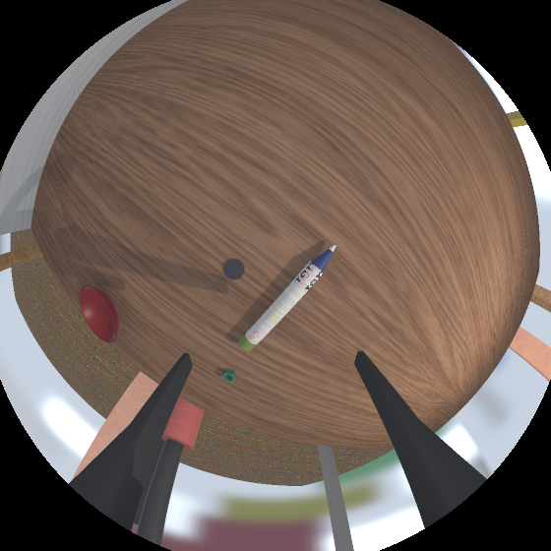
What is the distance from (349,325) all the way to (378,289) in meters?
0.050

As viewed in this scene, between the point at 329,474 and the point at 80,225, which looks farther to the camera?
the point at 329,474

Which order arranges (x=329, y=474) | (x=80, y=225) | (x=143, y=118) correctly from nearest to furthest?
(x=143, y=118) < (x=80, y=225) < (x=329, y=474)

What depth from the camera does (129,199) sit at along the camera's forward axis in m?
0.143

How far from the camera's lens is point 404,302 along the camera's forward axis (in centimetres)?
18.3

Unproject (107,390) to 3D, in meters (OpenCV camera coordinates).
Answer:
(-2.103, 1.437, 1.266)

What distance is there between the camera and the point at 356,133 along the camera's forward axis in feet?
0.432

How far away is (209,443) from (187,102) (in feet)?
8.937

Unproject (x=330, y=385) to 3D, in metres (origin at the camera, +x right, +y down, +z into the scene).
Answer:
(0.076, 0.152, 0.215)

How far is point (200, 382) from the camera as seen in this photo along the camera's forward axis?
0.688 ft

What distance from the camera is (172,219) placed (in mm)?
153

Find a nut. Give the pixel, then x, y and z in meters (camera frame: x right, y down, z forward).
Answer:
[227, 377], at (-0.060, 0.128, 0.201)

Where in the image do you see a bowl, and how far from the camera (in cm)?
[99,312], 17.5 cm

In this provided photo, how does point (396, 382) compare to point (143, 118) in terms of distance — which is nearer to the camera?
point (143, 118)

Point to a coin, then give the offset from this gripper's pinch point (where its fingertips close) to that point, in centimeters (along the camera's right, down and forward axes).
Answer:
(233, 269), offset (-3.7, -6.0, 6.2)

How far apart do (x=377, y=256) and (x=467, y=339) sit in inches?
13.91

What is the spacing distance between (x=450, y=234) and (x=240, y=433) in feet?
6.989

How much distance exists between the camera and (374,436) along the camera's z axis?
29.5 centimetres

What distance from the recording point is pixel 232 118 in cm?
12.7

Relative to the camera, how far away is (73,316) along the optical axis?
0.976 metres

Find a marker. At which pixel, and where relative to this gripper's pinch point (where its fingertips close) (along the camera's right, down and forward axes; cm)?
(285, 300), offset (1.0, -3.2, 5.7)
